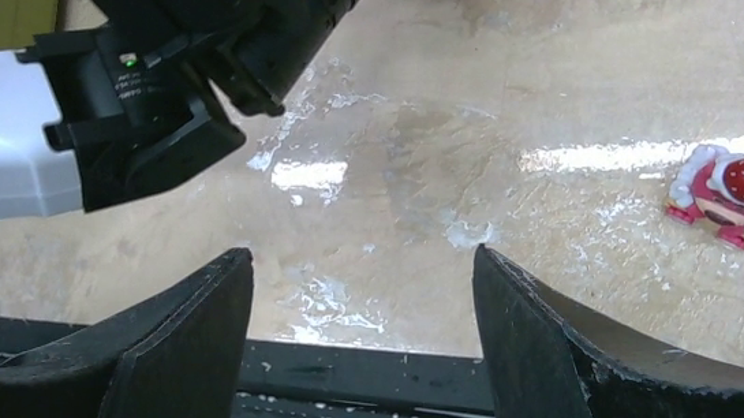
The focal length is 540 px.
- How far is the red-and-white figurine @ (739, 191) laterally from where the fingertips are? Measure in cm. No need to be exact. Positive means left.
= -17
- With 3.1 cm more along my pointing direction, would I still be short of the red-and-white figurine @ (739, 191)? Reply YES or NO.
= YES.
